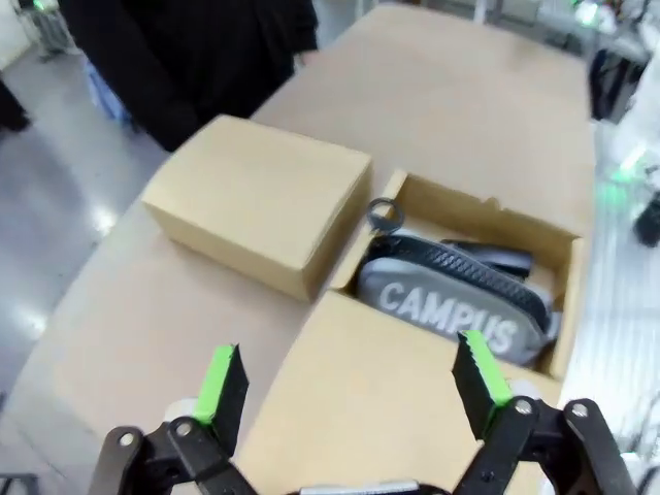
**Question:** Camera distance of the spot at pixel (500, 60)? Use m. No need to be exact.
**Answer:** 0.72 m

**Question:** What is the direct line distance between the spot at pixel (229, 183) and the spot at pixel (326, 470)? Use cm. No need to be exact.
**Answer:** 34 cm

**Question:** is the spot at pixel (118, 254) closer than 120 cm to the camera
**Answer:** yes

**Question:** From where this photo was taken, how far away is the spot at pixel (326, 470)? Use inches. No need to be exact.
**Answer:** 11 in

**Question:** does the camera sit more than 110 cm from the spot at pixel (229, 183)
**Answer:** no

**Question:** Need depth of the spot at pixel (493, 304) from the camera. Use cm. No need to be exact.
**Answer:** 36 cm

